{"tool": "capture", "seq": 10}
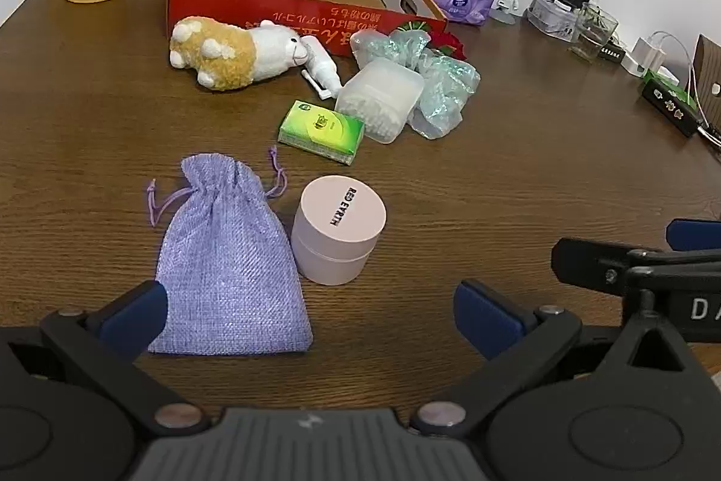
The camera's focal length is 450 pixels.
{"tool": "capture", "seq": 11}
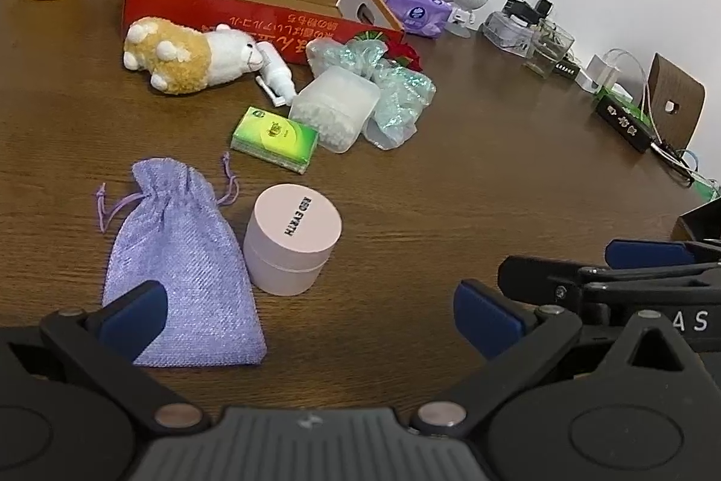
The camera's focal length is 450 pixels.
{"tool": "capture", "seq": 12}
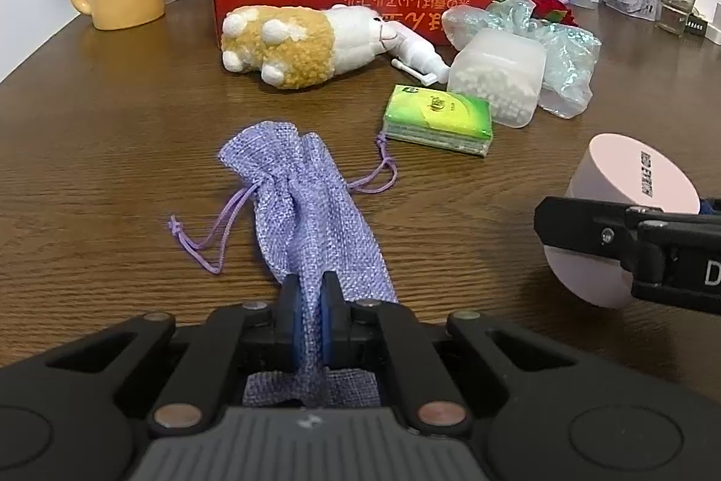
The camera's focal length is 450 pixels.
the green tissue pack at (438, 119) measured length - 6.7 cm.
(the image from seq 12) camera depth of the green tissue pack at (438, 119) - 26.1 cm.
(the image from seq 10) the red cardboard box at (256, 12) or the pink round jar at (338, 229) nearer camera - The pink round jar.
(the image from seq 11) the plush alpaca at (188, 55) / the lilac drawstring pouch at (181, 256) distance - 20.0 cm.
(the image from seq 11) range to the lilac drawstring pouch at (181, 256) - 25.7 cm.
